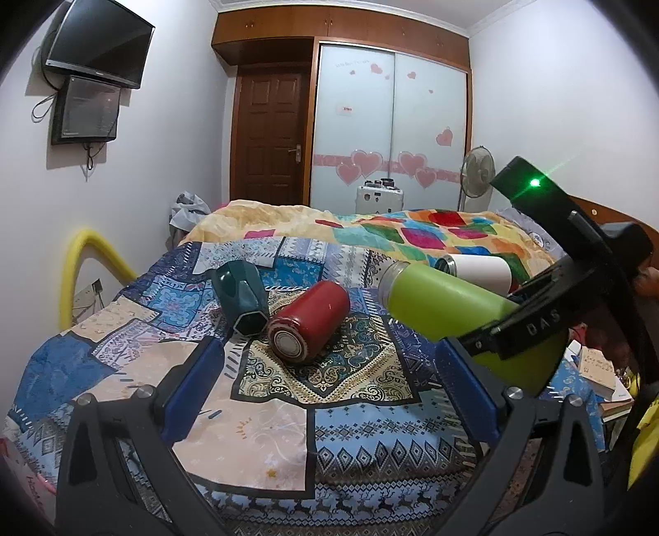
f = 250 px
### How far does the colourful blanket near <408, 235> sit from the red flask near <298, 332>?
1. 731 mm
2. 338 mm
1.

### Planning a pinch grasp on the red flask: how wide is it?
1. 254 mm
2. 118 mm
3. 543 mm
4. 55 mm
4.

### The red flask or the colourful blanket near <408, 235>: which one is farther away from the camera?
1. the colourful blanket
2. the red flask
1.

